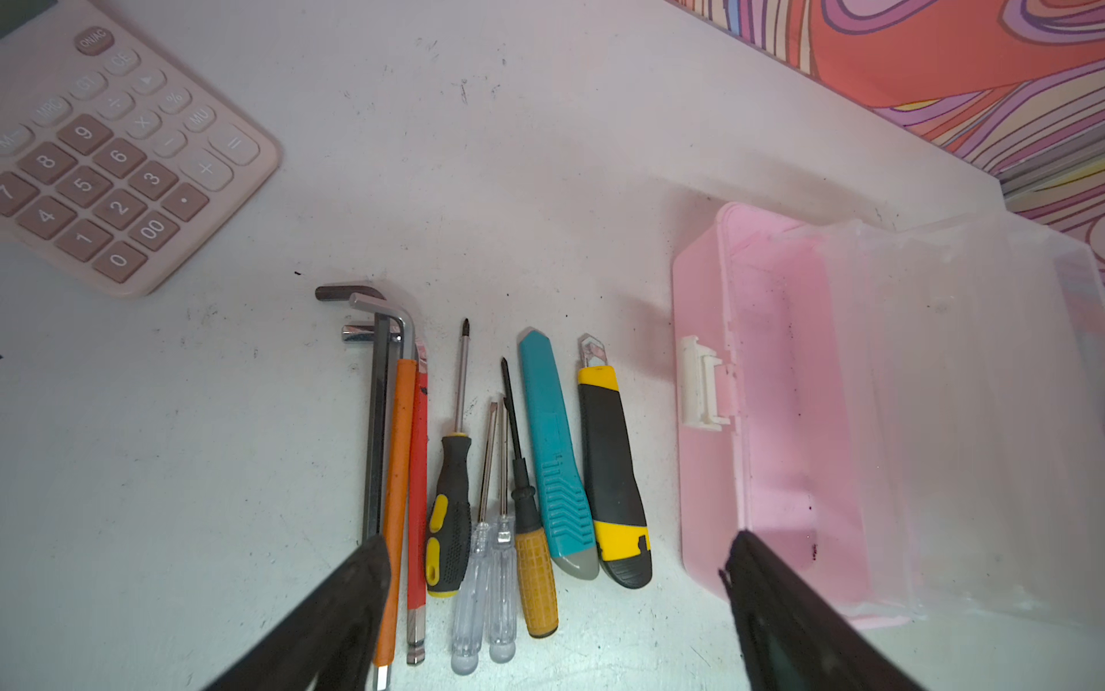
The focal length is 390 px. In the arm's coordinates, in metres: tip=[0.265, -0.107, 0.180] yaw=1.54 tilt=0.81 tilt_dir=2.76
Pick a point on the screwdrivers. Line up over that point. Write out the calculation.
Screwdrivers: at (449, 514)
Where the gripper would land: (463, 502)
Gap right in the picture ≈ -0.008 m
Gap up in the picture ≈ -0.005 m
Picture right, in the arm's axes = (cos(yaw), sin(yaw)) = (cos(1.54), sin(1.54)) = (0.031, 1.000)
Picture up, in the arm's axes = (-sin(yaw), cos(yaw)) = (-1.000, 0.031)
Move = gap right × picture right + gap up × picture up = -0.008 × (0.031, 1.000) + (-0.005) × (-1.000, 0.031) = (0.005, -0.008) m
Goal = tip + move = (0.265, -0.107) + (0.005, -0.008) = (0.270, -0.115) m
Distance to move = √(0.005² + (-0.008)²) = 0.009 m
Lined up to begin with (within 0.02 m)? 0.009 < 0.02, so yes
